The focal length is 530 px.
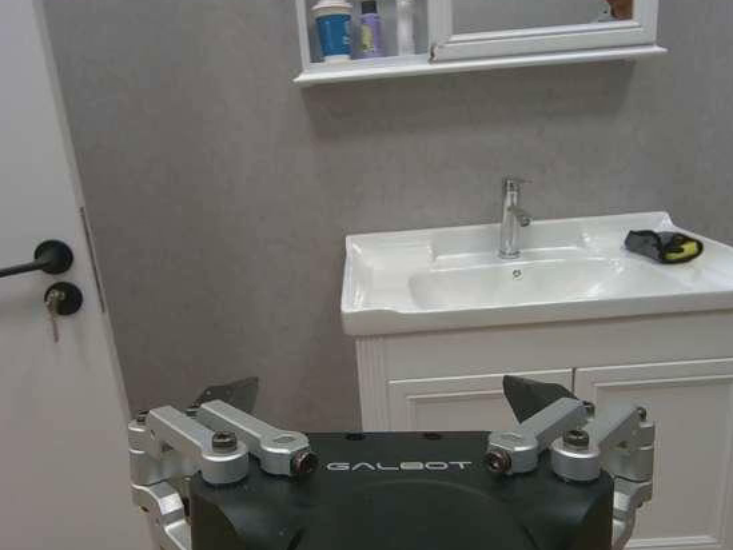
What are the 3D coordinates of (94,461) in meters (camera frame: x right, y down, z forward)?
(-0.457, 0.312, 0.869)

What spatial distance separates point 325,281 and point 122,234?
1.758ft

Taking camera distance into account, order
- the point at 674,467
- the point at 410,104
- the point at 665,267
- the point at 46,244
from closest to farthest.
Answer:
the point at 46,244 < the point at 674,467 < the point at 665,267 < the point at 410,104

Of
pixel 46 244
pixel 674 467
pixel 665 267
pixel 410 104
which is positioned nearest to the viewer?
pixel 46 244

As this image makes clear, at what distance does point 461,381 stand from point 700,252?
2.054ft

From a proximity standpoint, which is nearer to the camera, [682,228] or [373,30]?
[373,30]

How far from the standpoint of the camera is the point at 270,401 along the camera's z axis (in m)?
1.470

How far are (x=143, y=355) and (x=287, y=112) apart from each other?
765mm

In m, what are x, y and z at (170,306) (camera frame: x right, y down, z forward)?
(-0.524, 0.083, 1.388)

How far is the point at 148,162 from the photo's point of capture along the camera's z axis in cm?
128.1

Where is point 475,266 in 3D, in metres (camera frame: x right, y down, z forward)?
(0.259, -0.021, 1.253)

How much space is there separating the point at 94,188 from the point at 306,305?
0.611 metres

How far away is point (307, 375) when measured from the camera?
1451 mm

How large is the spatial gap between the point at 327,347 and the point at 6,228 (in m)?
0.840

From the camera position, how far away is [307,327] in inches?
55.54

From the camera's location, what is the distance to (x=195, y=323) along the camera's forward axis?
1.404 m

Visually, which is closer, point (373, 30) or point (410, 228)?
point (373, 30)

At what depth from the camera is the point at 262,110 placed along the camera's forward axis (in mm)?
1251

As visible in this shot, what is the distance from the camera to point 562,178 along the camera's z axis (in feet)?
4.298

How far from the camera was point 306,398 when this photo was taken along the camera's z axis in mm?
1472

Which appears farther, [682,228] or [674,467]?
[682,228]

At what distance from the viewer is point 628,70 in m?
1.241

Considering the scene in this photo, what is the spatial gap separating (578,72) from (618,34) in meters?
0.139
